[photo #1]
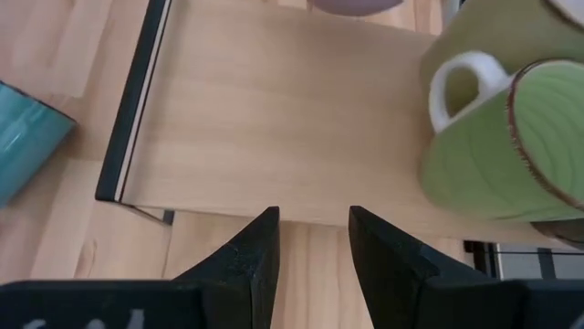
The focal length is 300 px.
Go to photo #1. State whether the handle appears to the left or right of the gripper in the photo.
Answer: right
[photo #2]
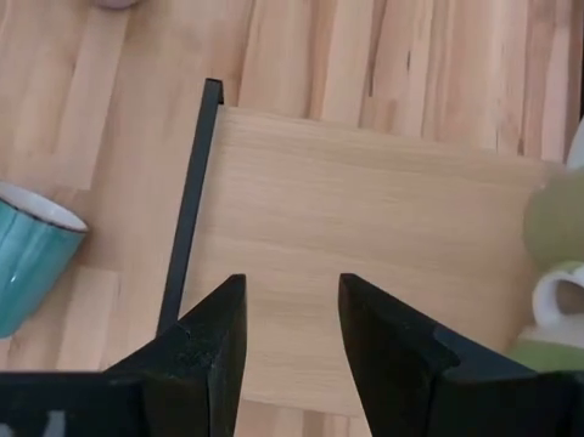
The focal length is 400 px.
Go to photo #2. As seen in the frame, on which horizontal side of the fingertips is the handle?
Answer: right
